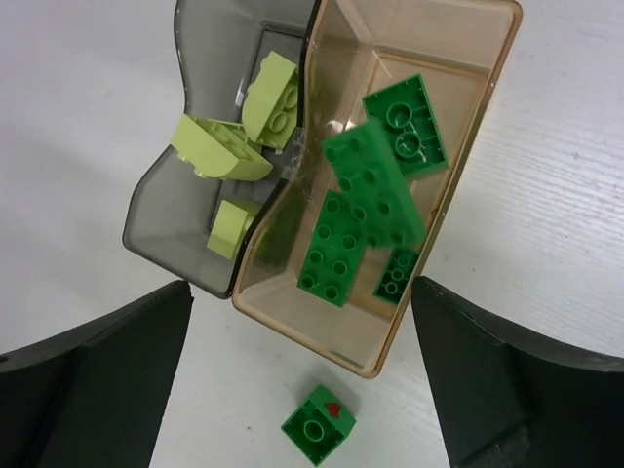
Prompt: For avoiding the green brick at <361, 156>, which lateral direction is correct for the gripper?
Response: left

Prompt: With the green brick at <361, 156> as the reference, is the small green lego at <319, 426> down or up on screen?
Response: down

